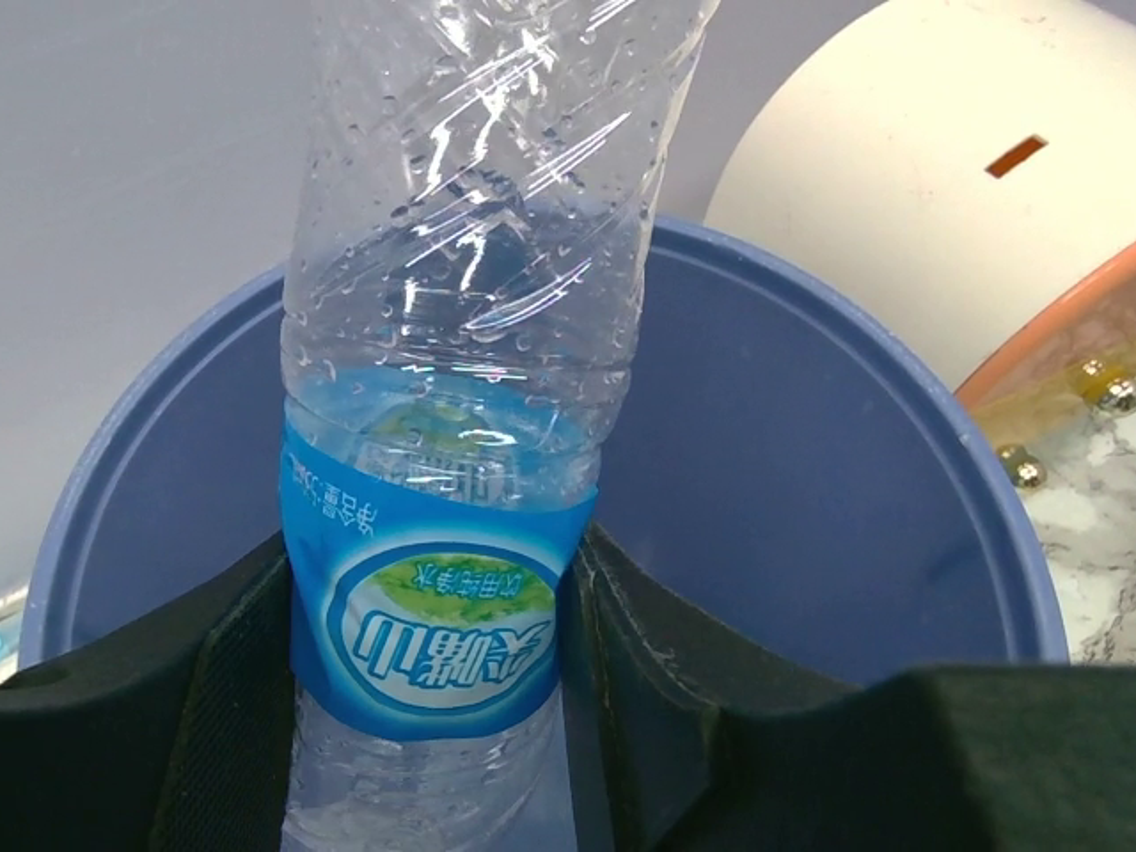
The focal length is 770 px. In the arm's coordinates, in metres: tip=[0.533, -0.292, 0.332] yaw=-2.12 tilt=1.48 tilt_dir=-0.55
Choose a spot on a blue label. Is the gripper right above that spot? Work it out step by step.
Blue label: pixel (426, 572)
Where the gripper would land: (436, 531)
Gap right in the image ≈ 0.002 m
Gap up in the image ≈ -0.022 m
Image right, in the arm's axes = (cos(yaw), sin(yaw)) = (cos(-2.12), sin(-2.12)) = (-0.522, -0.853)
Image up, in the arm's axes = (-sin(yaw), cos(yaw)) = (0.853, -0.522)
Move = gap right × image right + gap up × image up = 0.002 × (-0.522, -0.853) + (-0.022) × (0.853, -0.522) = (-0.020, 0.010) m
Target = tip + move = (0.533, -0.292) + (-0.020, 0.010) = (0.513, -0.282) m
Length of the move = √((-0.020)² + 0.010²) = 0.022 m
Lined up (within 0.02 m)? 0.022 ≥ 0.02, so no
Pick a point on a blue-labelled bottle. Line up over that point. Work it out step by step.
Blue-labelled bottle: pixel (501, 102)
Where the gripper would land: (436, 531)
Gap right in the image ≈ 0.016 m
Gap up in the image ≈ 0.071 m
Image right, in the arm's axes = (cos(yaw), sin(yaw)) = (cos(-2.12), sin(-2.12)) = (-0.522, -0.853)
Image up, in the arm's axes = (-sin(yaw), cos(yaw)) = (0.853, -0.522)
Move = gap right × image right + gap up × image up = 0.016 × (-0.522, -0.853) + 0.071 × (0.853, -0.522) = (0.052, -0.051) m
Target = tip + move = (0.533, -0.292) + (0.052, -0.051) = (0.585, -0.343) m
Length of the move = √(0.052² + (-0.051)²) = 0.073 m
Lined up already (within 0.02 m)? 0.073 ≥ 0.02, so no
